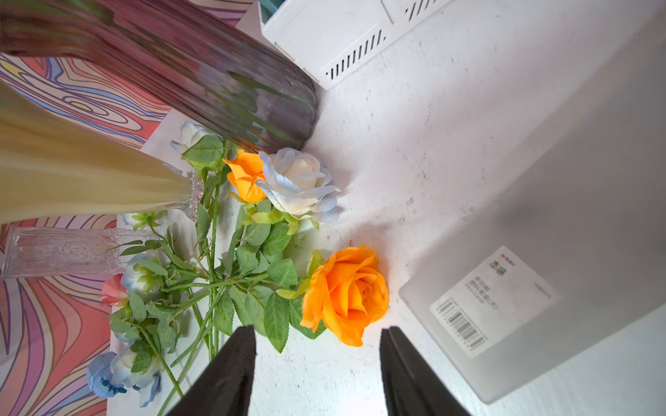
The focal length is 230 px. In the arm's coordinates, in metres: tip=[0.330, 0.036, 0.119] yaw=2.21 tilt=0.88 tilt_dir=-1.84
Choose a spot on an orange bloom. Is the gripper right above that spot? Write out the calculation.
Orange bloom: pixel (345, 298)
Spot straight below the gripper: (407, 300)
Error right in the picture ≈ -0.028 m
Error up in the picture ≈ 0.004 m
Picture right, in the arm's axes = (cos(yaw), sin(yaw)) = (cos(2.21), sin(2.21)) = (-0.597, 0.803)
Picture up, in the arm's axes = (-sin(yaw), cos(yaw)) = (-0.803, -0.597)
Move = error right * picture right + error up * picture up = -0.028 * (-0.597, 0.803) + 0.004 * (-0.803, -0.597) = (0.014, -0.025) m
Goal = tip + move = (0.330, 0.036) + (0.014, -0.025) = (0.344, 0.011) m
Length of the move = sqrt(0.014^2 + (-0.025)^2) = 0.029 m
Lined up (within 0.02 m)? 0.029 >= 0.02, so no
